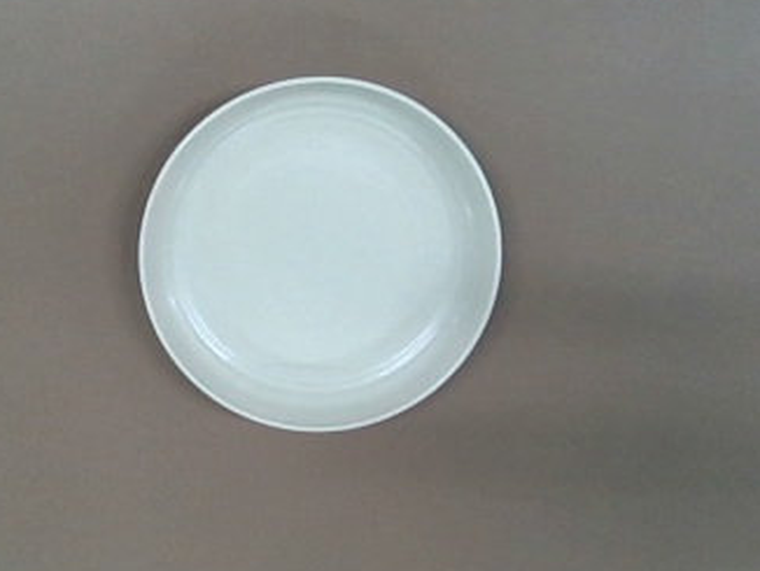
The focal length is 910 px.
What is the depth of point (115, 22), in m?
0.489
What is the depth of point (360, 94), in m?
0.478
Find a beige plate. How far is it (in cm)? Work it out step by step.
Pixel: (320, 257)
Edge pixels: (138, 255), (502, 255)
Span in the image = 502 − 138 = 364 px
Real span ≈ 20.0 cm
Distance = focal length × real span / span in the image = 910 × 20.0 / 364 = 50.0 cm
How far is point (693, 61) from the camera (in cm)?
48.7
